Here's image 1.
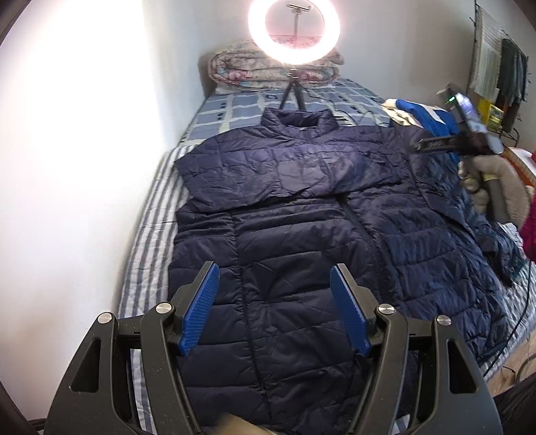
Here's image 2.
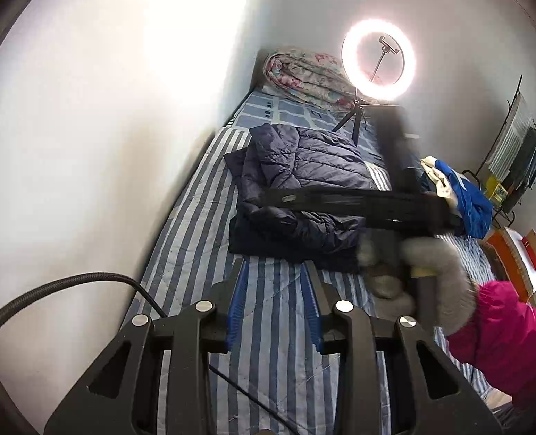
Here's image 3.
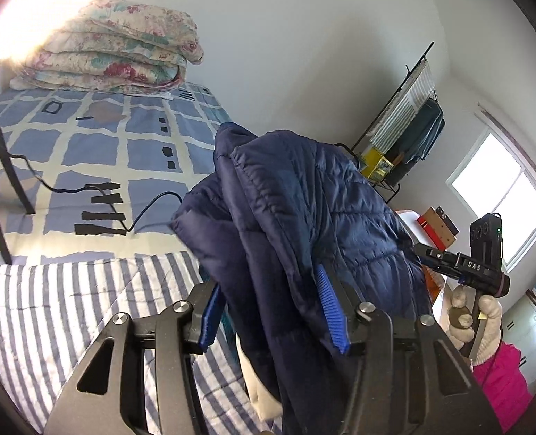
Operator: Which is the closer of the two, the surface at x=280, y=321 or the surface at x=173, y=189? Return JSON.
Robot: {"answer": "surface at x=280, y=321"}
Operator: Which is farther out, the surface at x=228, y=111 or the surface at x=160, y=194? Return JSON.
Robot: {"answer": "surface at x=228, y=111"}
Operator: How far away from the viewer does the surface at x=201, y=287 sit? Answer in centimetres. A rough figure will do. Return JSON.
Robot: {"answer_cm": 10}
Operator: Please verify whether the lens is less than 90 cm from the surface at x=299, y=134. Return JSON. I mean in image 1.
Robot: {"answer": true}
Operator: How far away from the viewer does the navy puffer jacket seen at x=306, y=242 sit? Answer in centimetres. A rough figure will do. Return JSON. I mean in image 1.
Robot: {"answer_cm": 32}
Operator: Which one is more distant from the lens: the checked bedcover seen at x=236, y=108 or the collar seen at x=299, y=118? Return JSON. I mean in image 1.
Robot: {"answer": "checked bedcover"}
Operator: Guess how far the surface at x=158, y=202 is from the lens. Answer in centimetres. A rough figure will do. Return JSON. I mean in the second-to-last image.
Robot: {"answer_cm": 34}
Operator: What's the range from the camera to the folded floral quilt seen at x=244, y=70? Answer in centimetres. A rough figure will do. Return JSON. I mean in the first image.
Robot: {"answer_cm": 94}
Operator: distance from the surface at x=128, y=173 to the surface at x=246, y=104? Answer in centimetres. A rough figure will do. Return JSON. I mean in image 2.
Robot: {"answer_cm": 76}
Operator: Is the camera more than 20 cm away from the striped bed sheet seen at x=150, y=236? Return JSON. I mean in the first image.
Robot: {"answer": true}
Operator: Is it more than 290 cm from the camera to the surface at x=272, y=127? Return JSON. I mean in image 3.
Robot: {"answer": false}
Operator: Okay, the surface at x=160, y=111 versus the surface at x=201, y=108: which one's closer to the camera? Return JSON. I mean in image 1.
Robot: {"answer": "surface at x=160, y=111"}
